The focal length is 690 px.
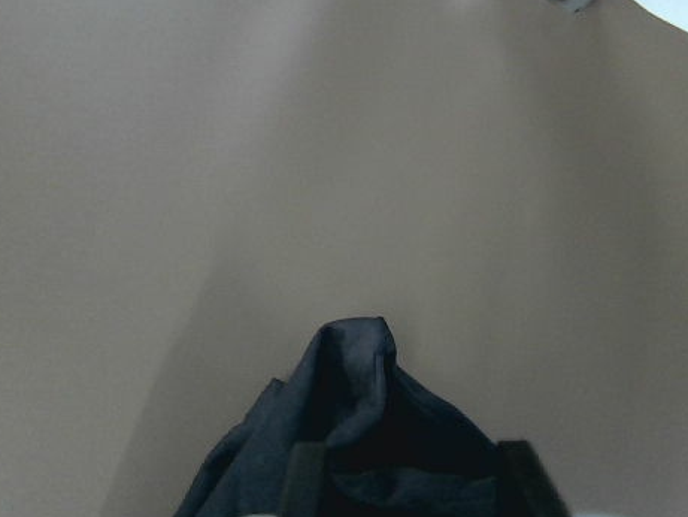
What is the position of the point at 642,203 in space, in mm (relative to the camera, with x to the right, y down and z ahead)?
(143, -26, 328)

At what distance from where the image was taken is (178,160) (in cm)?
26.0

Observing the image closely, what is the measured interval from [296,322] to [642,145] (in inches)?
7.95

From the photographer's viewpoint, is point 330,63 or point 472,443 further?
point 330,63

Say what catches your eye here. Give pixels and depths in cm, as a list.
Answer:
- brown table (108, 165): 25.2 cm
- black garment (352, 389): 22.0 cm

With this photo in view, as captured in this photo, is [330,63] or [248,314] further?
[330,63]

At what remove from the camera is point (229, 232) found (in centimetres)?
25.6

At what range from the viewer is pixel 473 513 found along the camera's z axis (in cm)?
17.7

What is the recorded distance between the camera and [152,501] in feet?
0.71

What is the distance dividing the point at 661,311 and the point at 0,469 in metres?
0.27

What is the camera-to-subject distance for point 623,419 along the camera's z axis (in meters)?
0.29

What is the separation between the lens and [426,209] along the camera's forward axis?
0.29 meters

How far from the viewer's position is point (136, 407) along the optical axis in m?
0.23

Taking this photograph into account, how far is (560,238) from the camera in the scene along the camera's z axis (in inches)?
12.08

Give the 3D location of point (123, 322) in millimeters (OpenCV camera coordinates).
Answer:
(-74, 21, 235)

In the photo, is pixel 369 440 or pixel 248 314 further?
pixel 248 314

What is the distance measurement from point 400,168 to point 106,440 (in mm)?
151

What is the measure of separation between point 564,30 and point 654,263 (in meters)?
0.12
